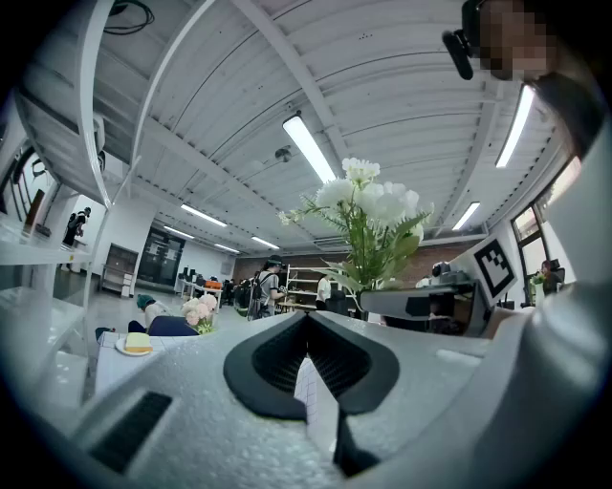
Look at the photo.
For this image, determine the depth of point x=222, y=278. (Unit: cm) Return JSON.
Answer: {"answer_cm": 484.7}
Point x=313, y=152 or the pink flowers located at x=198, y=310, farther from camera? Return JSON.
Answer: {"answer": "point x=313, y=152"}
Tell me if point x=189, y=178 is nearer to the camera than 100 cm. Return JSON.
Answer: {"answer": false}
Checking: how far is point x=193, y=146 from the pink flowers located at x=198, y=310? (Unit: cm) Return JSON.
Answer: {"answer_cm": 260.2}
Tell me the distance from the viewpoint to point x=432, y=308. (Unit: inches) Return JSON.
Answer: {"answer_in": 4.2}
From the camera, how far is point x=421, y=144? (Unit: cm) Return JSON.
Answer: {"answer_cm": 139.6}
